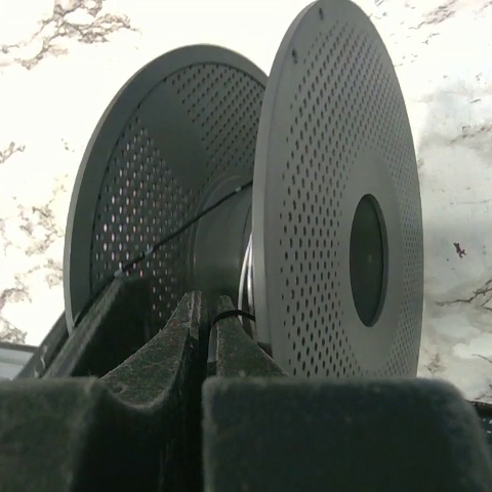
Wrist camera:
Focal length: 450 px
The depth of the black perforated spool seen at (172, 140) is 16.8 cm.
The black perforated spool seen at (172, 140) has a width of 4.8 cm.
